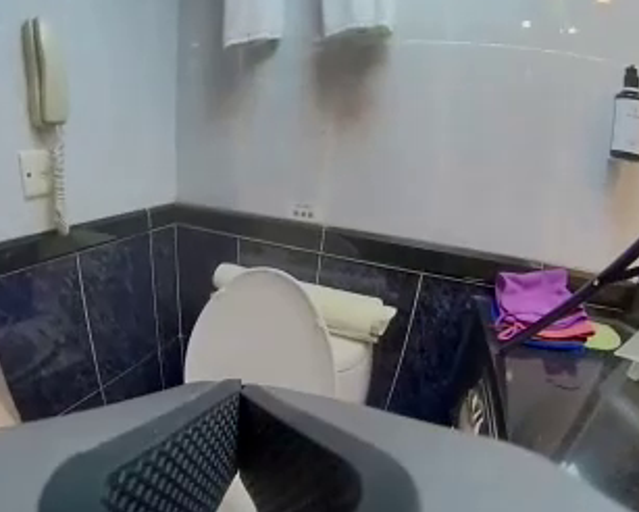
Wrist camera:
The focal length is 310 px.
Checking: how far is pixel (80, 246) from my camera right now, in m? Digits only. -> 0.569
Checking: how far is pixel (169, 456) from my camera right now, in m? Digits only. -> 0.069
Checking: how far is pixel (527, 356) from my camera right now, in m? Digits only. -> 0.468
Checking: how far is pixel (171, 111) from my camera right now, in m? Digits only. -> 0.746
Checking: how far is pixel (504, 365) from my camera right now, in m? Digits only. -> 0.452
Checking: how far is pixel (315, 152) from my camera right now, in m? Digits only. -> 0.682
